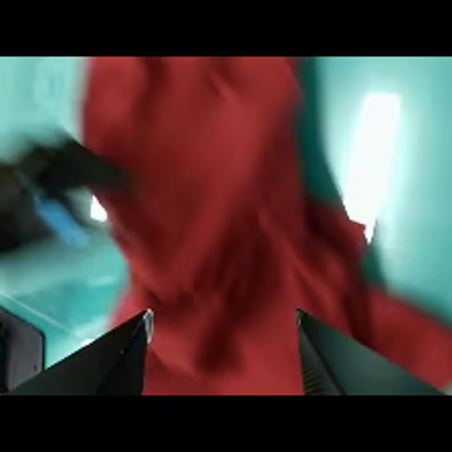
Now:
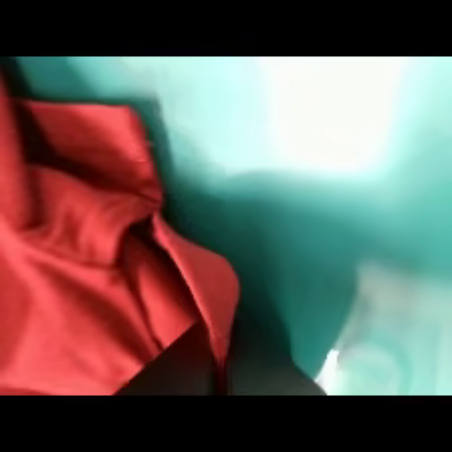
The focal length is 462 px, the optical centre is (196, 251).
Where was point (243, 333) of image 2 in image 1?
on the gripper
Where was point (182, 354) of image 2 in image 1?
on the gripper
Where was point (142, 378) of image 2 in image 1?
on the gripper
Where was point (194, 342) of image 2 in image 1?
on the gripper
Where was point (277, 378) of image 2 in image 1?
on the gripper
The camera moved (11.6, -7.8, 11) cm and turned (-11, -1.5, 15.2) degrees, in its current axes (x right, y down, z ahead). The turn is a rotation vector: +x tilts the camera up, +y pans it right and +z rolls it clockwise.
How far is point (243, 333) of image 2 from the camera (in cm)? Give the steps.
In image 1: it moves with the camera, so can't triangulate
Depth ≈ 14.3 cm
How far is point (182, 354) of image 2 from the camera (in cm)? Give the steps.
In image 1: it moves with the camera, so can't triangulate
Depth ≈ 12.7 cm
